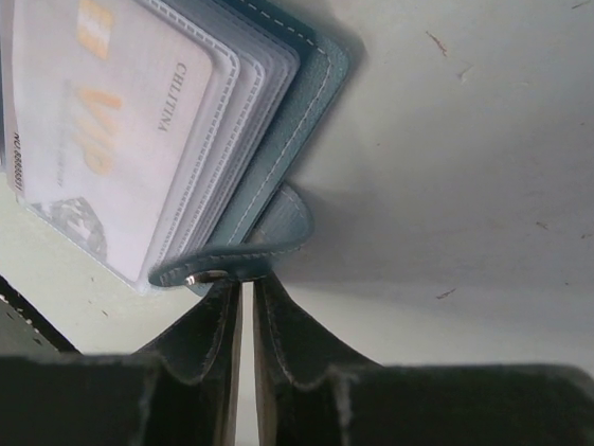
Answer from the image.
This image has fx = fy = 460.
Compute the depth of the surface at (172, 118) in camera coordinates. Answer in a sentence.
The depth of the surface at (172, 118) is 3.8 in.

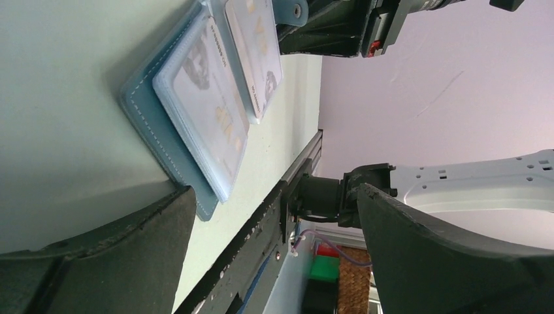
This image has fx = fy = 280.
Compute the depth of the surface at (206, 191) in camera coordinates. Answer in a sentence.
The depth of the surface at (206, 191) is 6.5 in.

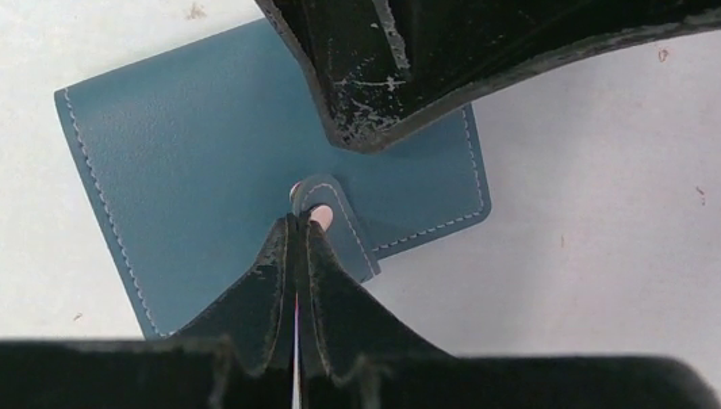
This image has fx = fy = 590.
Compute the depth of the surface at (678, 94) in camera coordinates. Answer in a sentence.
The depth of the surface at (678, 94) is 8.6 in.

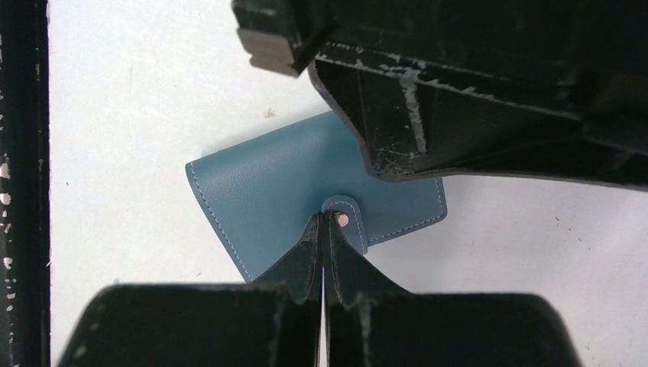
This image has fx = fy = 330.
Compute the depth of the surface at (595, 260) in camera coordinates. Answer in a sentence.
The depth of the surface at (595, 260) is 9.4 in.

